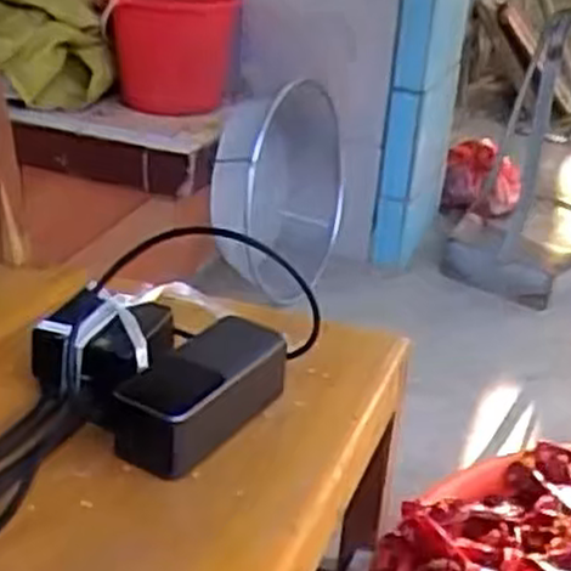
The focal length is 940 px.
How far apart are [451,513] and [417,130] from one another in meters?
1.023

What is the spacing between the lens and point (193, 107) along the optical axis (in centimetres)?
171.9

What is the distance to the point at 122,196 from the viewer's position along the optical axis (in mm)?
1595

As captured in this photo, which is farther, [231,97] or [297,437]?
[231,97]

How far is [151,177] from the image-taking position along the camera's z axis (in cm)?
155.7

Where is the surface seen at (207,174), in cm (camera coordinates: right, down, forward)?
(-12.7, -18.0, 153.9)

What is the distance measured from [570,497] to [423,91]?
38.92 inches

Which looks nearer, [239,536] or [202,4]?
[239,536]

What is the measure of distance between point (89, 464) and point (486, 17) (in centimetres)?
221.4

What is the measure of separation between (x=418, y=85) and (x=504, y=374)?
0.522 metres

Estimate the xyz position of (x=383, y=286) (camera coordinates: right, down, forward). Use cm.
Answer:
(18.7, 0.2, 179.4)

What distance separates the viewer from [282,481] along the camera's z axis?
57.9 centimetres

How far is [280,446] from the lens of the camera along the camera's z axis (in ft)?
2.015

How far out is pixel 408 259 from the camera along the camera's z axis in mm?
1837

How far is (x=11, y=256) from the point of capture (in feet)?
2.696

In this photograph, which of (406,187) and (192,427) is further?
(406,187)

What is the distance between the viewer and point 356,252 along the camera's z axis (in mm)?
1835

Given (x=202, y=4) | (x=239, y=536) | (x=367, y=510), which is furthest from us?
(x=202, y=4)

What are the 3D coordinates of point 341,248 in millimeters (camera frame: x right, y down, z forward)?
(109, -71, 1823)

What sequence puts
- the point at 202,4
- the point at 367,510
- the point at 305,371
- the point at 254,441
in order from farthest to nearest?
1. the point at 202,4
2. the point at 367,510
3. the point at 305,371
4. the point at 254,441

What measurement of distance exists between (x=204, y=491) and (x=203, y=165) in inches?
40.00

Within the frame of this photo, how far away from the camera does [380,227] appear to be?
1807mm

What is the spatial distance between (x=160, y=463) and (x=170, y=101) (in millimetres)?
1222
